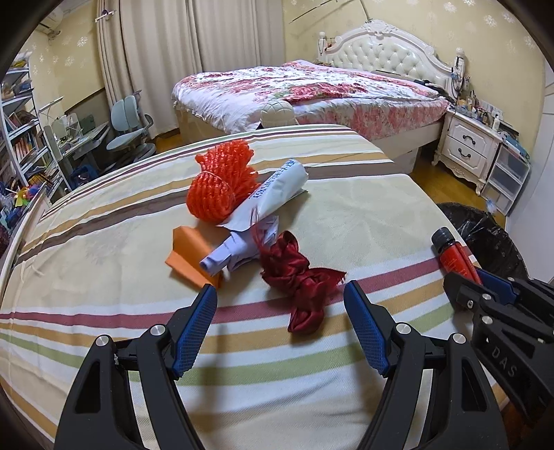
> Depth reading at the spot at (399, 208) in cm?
18.6
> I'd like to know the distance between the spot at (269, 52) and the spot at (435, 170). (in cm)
261.7
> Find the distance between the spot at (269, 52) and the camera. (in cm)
218.6
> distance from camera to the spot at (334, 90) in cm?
63.7
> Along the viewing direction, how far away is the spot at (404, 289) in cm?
12.8
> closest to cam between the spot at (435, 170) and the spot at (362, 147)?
spot at (362, 147)
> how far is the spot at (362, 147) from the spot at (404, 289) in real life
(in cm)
23.4
